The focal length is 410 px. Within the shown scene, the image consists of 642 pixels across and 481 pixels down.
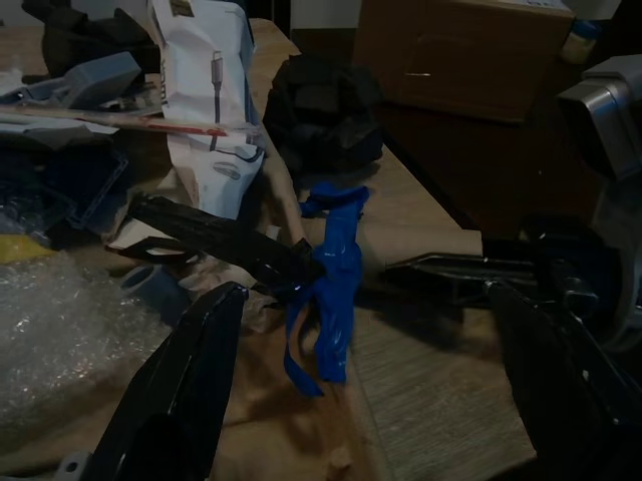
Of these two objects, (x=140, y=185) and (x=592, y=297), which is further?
(x=140, y=185)

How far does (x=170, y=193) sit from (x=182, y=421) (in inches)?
8.27

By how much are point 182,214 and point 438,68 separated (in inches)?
14.67

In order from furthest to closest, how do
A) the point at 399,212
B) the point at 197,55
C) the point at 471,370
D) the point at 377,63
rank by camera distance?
the point at 377,63 → the point at 399,212 → the point at 197,55 → the point at 471,370

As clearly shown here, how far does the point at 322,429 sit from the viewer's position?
172 mm

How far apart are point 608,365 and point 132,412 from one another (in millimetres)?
81

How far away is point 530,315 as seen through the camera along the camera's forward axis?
86 mm

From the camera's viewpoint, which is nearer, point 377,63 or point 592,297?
point 592,297

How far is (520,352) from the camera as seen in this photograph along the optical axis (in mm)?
89

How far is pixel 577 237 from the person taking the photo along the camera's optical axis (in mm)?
187

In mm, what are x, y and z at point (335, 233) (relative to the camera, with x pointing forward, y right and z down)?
(197, 3, -1)

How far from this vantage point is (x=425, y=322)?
0.751 ft

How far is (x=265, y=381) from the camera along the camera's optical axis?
7.17 inches

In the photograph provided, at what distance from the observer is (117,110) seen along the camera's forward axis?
0.856 ft

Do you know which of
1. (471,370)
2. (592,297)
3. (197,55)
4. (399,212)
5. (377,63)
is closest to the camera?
(592,297)

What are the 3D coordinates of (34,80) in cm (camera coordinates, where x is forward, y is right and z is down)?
(30.0, -22.3, -11.7)

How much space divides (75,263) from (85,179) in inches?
2.77

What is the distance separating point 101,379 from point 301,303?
3.35 inches

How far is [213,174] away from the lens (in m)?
0.20

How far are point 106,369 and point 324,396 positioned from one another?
0.09m

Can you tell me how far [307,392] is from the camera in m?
0.16

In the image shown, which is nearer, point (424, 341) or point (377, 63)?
point (424, 341)

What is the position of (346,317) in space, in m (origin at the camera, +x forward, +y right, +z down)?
(0.164, 0.007, 0.033)
